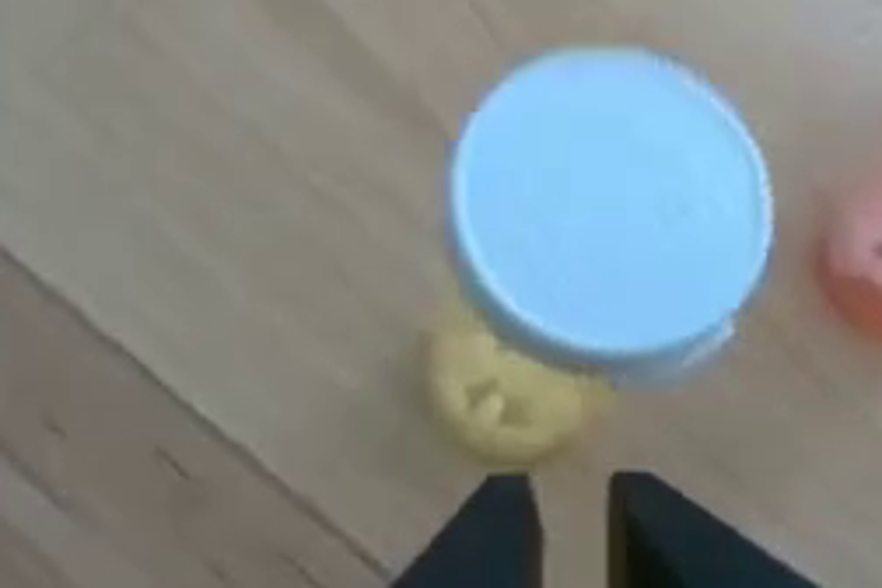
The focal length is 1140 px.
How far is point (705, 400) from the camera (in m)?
0.152
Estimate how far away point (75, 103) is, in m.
0.153
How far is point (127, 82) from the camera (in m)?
0.155
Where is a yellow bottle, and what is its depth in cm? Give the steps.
Location: (607, 218)
Edge pixels: (452, 241), (757, 282)
Size in pixels = sqrt((757 - 452)^2 + (282 - 241)^2) = 308 px
Real size: about 2.4 cm
Depth = focal length * real size / size in pixels = 1140 * 2.4 / 308 = 8.9 cm
